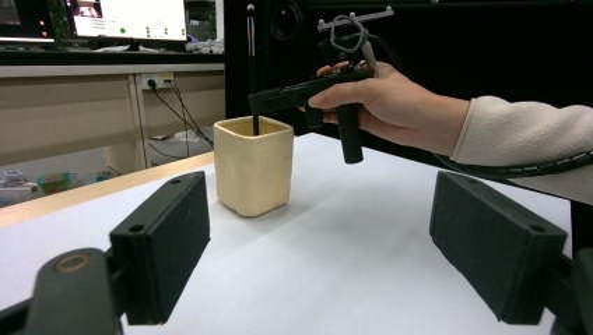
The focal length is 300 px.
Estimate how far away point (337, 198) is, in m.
0.447
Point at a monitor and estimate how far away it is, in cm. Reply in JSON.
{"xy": [132, 20], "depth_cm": 168.0}
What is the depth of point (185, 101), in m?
1.689
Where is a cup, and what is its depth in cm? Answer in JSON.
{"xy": [252, 157], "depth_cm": 34.3}
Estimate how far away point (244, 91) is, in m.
1.522
